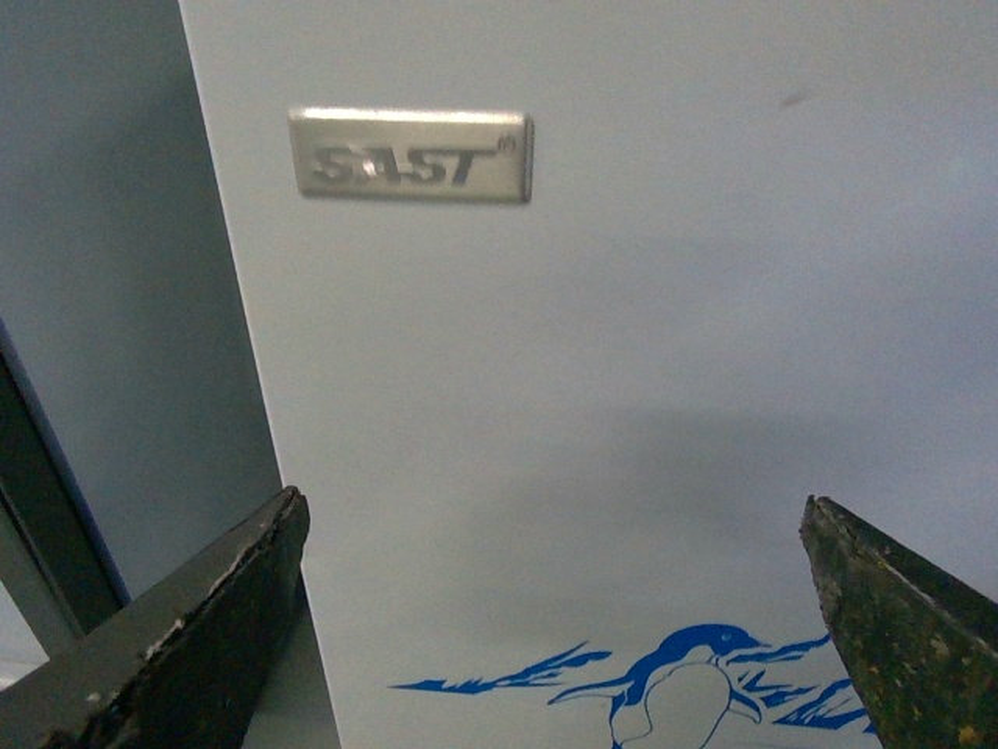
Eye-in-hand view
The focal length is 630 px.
fingertip-to-badge near (410, 153) distance	4.4 in
